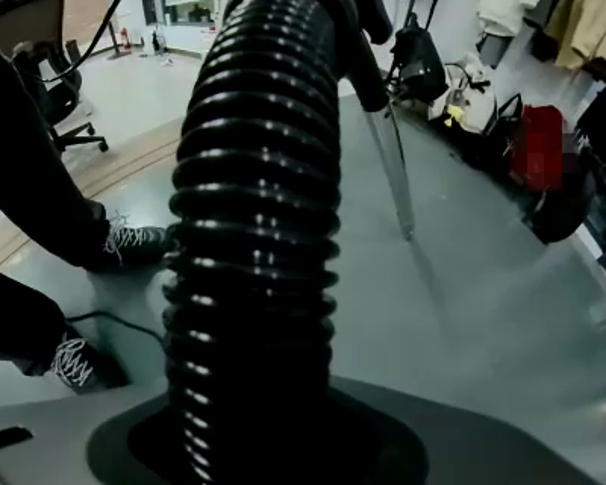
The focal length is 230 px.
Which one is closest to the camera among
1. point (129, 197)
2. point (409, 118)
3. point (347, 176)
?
point (129, 197)

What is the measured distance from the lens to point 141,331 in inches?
16.18

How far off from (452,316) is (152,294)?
793 millimetres

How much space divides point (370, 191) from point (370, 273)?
0.331 meters

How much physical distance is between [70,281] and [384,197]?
1029 mm

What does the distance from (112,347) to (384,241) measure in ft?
2.528

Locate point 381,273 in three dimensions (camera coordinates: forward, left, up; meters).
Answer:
(0.618, -0.213, -0.082)

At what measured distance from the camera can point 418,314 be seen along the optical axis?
0.565 m

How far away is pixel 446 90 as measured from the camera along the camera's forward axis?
1.012 meters

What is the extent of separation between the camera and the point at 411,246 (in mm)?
696

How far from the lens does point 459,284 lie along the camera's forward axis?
2.140 ft

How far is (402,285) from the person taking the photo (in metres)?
0.607

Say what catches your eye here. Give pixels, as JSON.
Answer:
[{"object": "hose", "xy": [253, 231]}]

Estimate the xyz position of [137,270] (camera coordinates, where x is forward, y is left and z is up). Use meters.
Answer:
(0.496, 0.429, -0.069)

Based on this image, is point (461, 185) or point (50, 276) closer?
point (50, 276)

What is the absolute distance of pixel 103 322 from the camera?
39.9 centimetres

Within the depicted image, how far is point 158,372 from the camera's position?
37.0 cm

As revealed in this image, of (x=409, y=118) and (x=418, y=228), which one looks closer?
(x=418, y=228)
